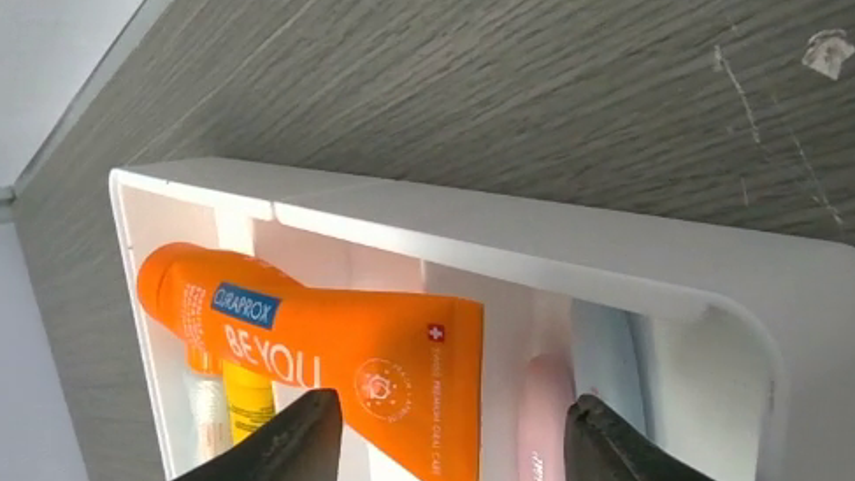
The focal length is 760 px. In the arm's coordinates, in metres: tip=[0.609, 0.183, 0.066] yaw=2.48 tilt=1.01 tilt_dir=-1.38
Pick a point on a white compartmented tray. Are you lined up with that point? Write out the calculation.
White compartmented tray: at (769, 325)
Going straight down, the gripper lands at: (461, 400)
Offset right in the picture ≈ 0.062 m
Offset up in the picture ≈ 0.031 m
Picture right, in the arm's axes = (cos(yaw), sin(yaw)) = (cos(2.48), sin(2.48)) = (-0.789, 0.614)
Picture up, in the arm's axes = (-sin(yaw), cos(yaw)) = (-0.614, -0.789)
Move = offset right × picture right + offset up × picture up = 0.062 × (-0.789, 0.614) + 0.031 × (-0.614, -0.789) = (-0.068, 0.014) m
Goal = tip + move = (0.609, 0.183) + (-0.068, 0.014) = (0.541, 0.197) m
Distance to move = √((-0.068)² + 0.014²) = 0.069 m
Lined up (within 0.02 m)? 0.069 ≥ 0.02, so no
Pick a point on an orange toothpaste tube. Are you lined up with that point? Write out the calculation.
Orange toothpaste tube: at (387, 346)
Going straight down, the gripper lands at: (461, 400)
Offset right in the picture ≈ -0.016 m
Offset up in the picture ≈ 0.009 m
Picture right, in the arm's axes = (cos(yaw), sin(yaw)) = (cos(2.48), sin(2.48)) = (-0.789, 0.614)
Picture up, in the arm's axes = (-sin(yaw), cos(yaw)) = (-0.614, -0.789)
Move = offset right × picture right + offset up × picture up = -0.016 × (-0.789, 0.614) + 0.009 × (-0.614, -0.789) = (0.007, -0.017) m
Goal = tip + move = (0.609, 0.183) + (0.007, -0.017) = (0.616, 0.166) m
Distance to move = √(0.007² + (-0.017)²) = 0.018 m
Lined up (within 0.02 m)? 0.018 < 0.02, so yes
